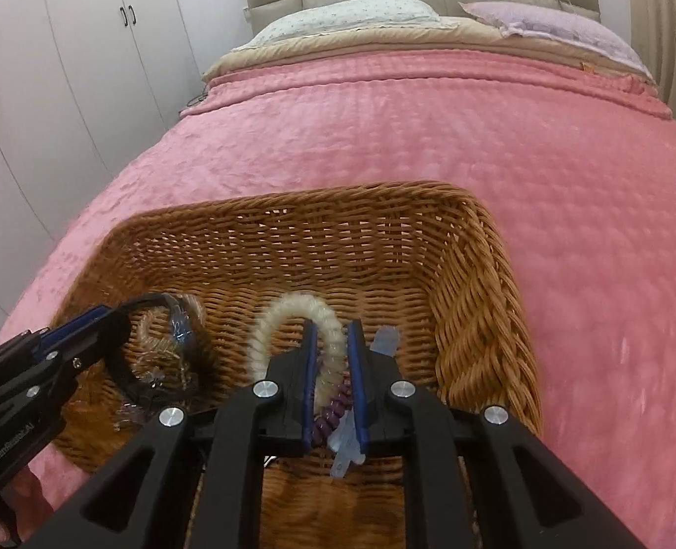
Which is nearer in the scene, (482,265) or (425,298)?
(482,265)

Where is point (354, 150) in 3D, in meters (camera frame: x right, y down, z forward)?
(0.020, -0.151, 0.349)

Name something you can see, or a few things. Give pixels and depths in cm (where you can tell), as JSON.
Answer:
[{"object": "wicker basket", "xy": [315, 214], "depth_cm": 18.3}, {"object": "purple spiral band", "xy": [332, 414]}, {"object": "pink bedspread", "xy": [581, 234], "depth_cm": 20.1}, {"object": "pale blue clip", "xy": [386, 340], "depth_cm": 14.2}, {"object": "cream spiral bracelet", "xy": [280, 312]}]

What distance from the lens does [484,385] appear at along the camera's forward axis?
0.351 feet

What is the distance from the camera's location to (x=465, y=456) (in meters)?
0.066

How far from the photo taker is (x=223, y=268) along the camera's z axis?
0.706 ft

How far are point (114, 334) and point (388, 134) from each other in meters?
0.375

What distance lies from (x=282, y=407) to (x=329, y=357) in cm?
4.4

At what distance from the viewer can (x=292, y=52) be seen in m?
0.752

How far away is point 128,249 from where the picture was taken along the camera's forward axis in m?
0.216

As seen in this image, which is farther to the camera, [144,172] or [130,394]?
[144,172]

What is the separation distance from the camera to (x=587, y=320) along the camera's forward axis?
15.3 cm

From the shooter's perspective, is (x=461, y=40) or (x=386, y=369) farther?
(x=461, y=40)

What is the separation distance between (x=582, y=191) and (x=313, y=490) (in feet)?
1.158

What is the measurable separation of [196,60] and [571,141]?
6.644 feet

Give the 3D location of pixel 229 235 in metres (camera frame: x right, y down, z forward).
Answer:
(-0.075, -0.027, 0.201)

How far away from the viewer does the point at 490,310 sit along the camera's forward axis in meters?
0.116

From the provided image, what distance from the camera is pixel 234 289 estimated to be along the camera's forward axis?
0.213 m
